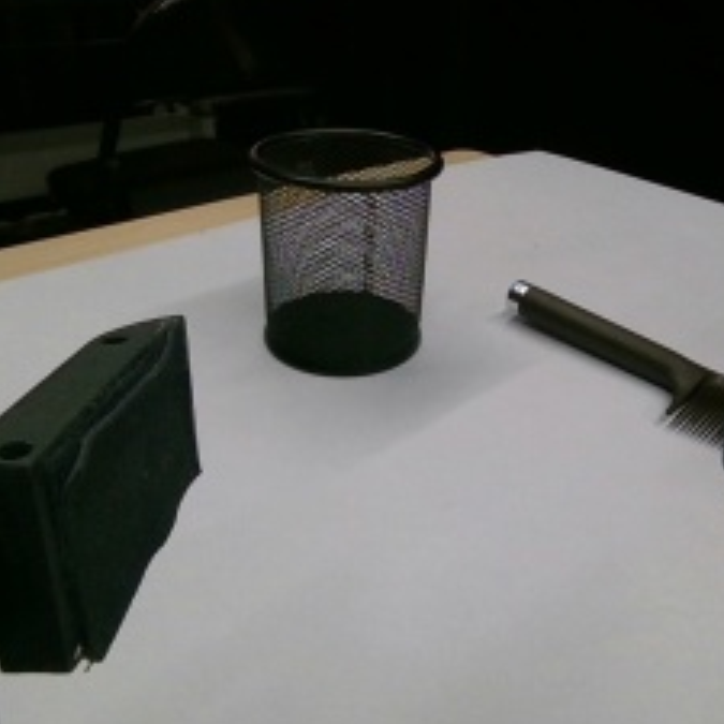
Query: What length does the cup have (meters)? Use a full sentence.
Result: The longest side of the cup is approximately 0.127 m.
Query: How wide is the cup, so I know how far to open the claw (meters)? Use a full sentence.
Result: Measured across, the cup comes to 0.077 m.
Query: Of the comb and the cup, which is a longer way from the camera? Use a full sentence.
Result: Of the two, the comb and the cup, the farther is the comb.
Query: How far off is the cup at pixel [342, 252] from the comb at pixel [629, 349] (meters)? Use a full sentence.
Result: The Euclidean distance from the comb to the cup measures 0.155 m.
